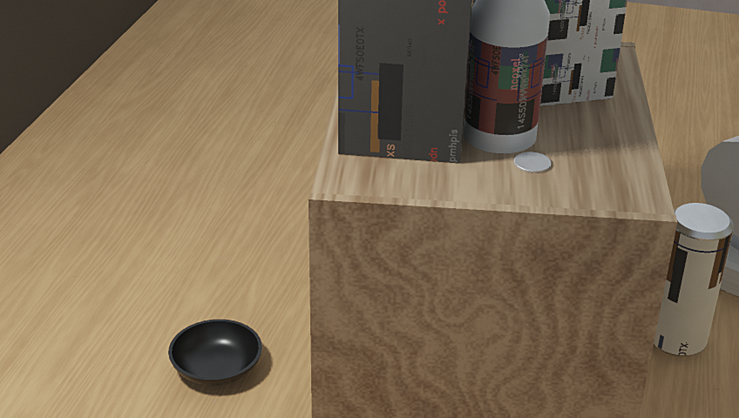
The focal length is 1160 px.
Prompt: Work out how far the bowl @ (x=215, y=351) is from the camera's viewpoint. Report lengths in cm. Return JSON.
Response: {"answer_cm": 102.4}

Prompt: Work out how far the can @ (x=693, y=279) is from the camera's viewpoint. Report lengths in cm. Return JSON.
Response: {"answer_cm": 98.3}

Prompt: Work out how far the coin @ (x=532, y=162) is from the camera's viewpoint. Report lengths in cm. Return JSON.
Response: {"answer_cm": 81.0}

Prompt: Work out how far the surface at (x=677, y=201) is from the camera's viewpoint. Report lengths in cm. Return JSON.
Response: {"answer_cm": 124.7}

